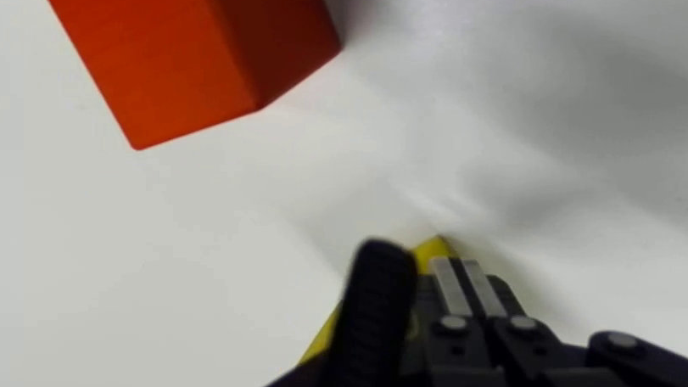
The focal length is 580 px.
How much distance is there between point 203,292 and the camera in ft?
0.893

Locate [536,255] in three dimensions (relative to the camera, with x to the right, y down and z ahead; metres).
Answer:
(0.063, 0.021, 0.189)

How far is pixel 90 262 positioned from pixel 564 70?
247 mm

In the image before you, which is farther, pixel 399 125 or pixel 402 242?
pixel 402 242

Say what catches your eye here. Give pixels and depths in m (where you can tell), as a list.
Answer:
- red cube (159, 47): 0.147 m
- yellow cube (433, 248)

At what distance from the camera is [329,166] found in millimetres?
206

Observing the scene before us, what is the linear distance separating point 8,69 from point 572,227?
236 mm

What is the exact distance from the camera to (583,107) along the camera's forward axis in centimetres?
16.1

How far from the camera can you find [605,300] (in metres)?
0.186

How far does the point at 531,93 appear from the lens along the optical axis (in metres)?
0.165

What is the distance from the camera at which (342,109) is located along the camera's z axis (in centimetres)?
19.3

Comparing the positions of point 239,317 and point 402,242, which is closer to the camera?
point 402,242

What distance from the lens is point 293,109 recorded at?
0.659 feet

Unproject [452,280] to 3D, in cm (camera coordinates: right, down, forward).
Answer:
(2.8, 2.3, 14.9)

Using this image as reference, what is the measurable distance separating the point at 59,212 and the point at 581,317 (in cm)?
24.4

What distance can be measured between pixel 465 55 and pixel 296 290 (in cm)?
12.4

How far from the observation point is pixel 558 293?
193 mm
